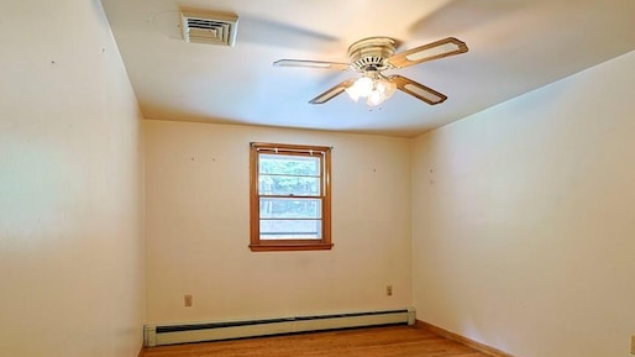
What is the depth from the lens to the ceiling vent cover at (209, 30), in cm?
184.3
